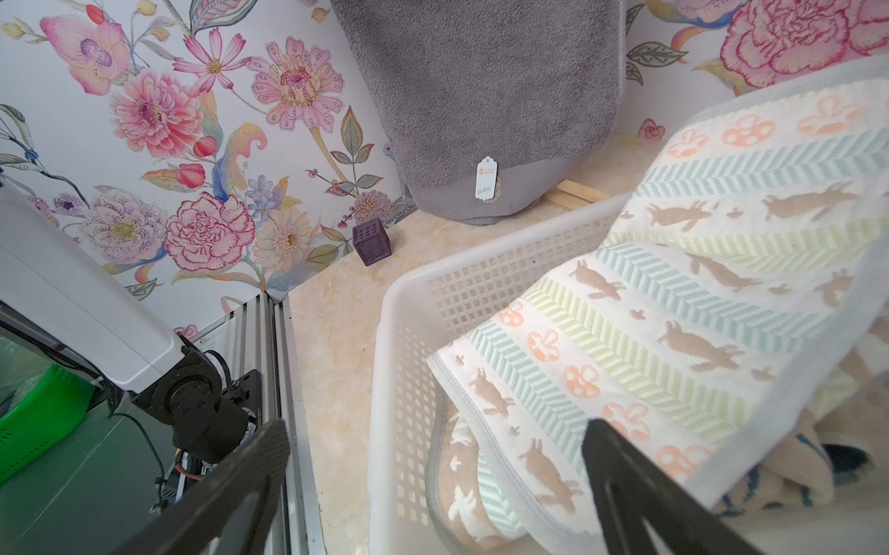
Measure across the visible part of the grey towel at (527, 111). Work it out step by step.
Physical size ≈ 35.9 cm
Endpoints: (378, 111), (617, 111)
Size in pixels = 617 − 378 = 239 px
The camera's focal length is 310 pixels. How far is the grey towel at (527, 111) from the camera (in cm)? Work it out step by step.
Distance = focal length × physical size / size in pixels = 310 × 35.9 / 239 = 46.6 cm
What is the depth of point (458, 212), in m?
0.579
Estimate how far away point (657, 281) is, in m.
0.240
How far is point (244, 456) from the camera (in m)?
0.078
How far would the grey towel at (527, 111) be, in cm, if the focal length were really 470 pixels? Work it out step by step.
Distance = focal length × physical size / size in pixels = 470 × 35.9 / 239 = 70.6 cm
